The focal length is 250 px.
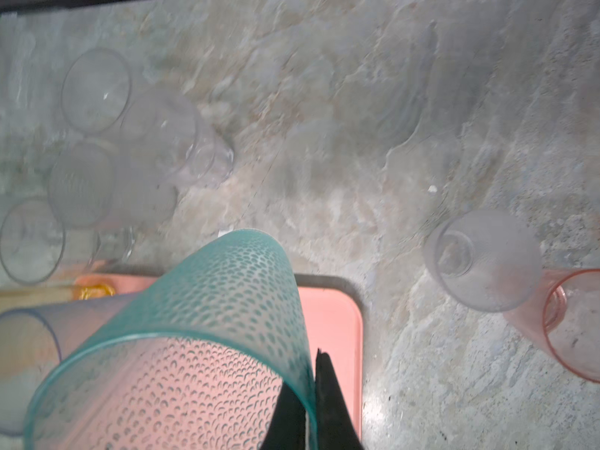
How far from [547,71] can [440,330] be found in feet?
0.925

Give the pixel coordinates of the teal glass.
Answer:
(192, 331)

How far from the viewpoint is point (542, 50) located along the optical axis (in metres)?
0.265

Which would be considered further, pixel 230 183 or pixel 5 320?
pixel 230 183

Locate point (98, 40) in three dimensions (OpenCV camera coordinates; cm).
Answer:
(-29.0, -24.7, 36.6)

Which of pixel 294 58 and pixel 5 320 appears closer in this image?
pixel 5 320

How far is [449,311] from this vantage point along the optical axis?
26.5 cm

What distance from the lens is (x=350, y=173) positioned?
291 mm

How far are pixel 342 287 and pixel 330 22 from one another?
298 millimetres

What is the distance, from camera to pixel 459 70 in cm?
27.8

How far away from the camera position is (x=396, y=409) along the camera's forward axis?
268mm

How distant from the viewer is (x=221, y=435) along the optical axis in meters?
0.114

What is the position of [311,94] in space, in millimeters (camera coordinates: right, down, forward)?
(14, -148, 305)

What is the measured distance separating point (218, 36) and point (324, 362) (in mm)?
385

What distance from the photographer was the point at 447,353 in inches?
10.34

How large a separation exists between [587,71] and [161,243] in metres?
0.514

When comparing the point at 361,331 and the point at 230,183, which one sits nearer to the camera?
the point at 361,331

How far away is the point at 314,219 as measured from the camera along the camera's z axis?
29.5 cm
